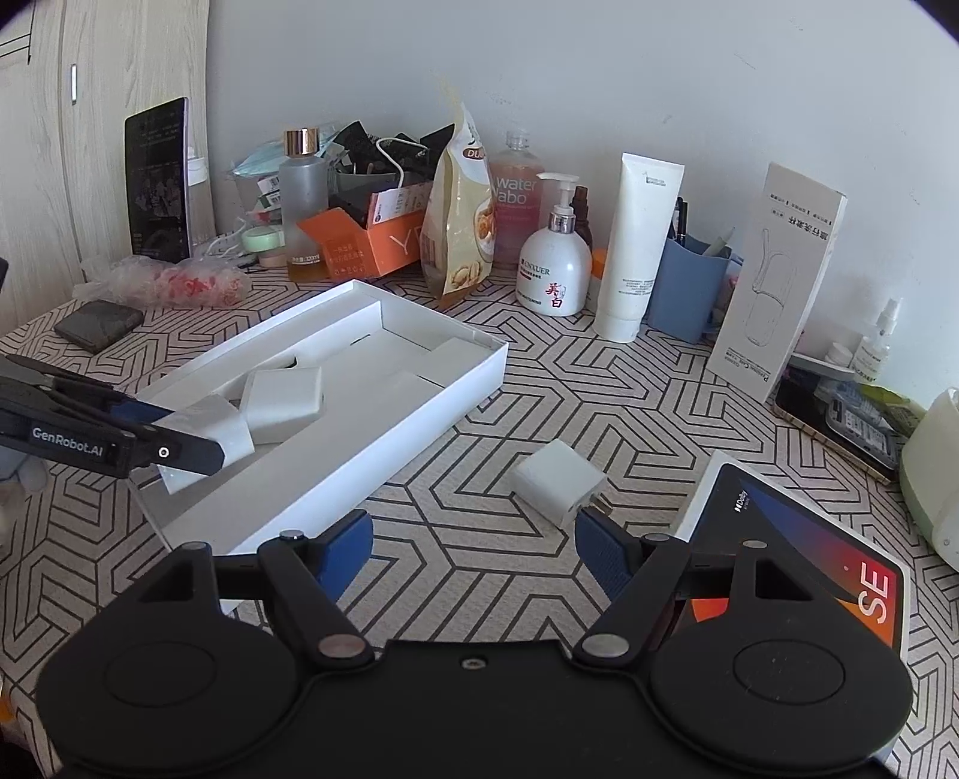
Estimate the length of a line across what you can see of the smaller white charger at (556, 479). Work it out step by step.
Real span ~ 4.2 cm
Endpoints: (533, 508), (577, 454)
Apparent span = sqrt((577 - 533)**2 + (508 - 454)**2) = 70 px
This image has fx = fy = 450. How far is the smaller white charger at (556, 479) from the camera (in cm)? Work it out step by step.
Distance = focal length * real span / apparent span = 450 * 4.2 / 70 = 27.0 cm
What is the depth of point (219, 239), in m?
0.51
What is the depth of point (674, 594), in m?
0.07
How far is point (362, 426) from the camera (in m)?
0.26
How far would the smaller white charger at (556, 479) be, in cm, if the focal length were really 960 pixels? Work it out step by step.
Distance = focal length * real span / apparent span = 960 * 4.2 / 70 = 57.6 cm
